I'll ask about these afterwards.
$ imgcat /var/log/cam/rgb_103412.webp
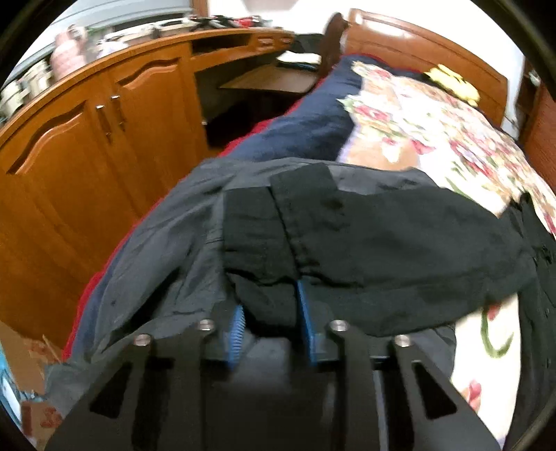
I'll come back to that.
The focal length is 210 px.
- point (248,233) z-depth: 0.126 m
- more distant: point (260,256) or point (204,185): Point (204,185)
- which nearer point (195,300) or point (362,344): Point (362,344)
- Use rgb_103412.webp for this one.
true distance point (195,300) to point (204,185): 0.094 m
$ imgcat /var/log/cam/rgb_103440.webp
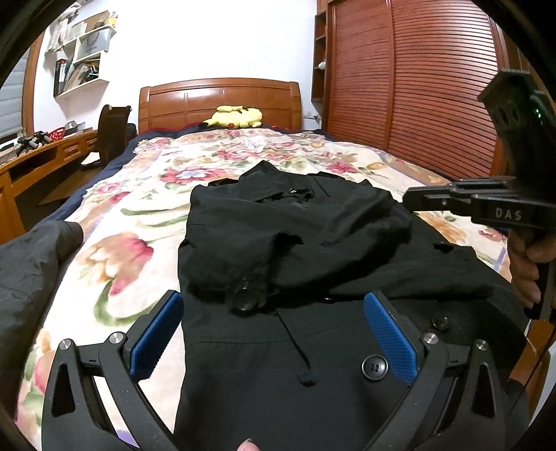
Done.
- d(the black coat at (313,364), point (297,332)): 0.035 m
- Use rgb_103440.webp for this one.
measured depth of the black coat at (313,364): 0.146 m
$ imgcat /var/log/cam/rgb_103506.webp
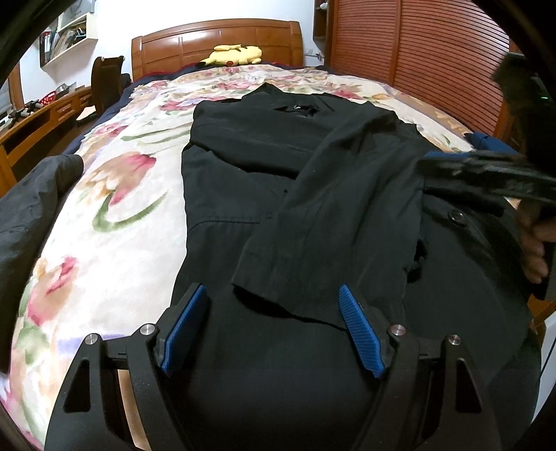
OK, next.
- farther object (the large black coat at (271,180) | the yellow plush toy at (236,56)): The yellow plush toy
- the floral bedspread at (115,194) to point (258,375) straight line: 0.246 m
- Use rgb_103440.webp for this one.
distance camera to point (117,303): 0.187 m
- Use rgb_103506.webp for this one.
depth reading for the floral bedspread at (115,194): 0.204 m
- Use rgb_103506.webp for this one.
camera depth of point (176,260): 0.145 m
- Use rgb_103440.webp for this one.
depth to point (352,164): 0.770 m
